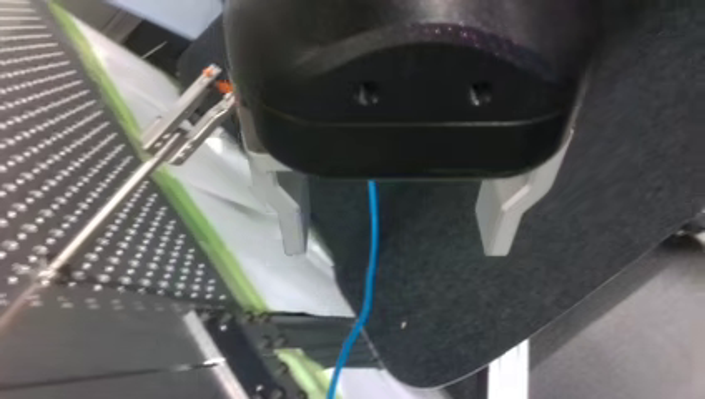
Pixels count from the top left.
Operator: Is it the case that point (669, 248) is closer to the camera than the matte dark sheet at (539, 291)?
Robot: No
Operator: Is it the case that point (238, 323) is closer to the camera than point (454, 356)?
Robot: Yes
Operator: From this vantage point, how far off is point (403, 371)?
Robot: Around 71.2 cm
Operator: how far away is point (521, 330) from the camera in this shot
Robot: Around 71.6 cm
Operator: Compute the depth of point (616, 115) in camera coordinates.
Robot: Around 73.4 cm
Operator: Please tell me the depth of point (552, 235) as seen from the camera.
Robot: Around 73.3 cm
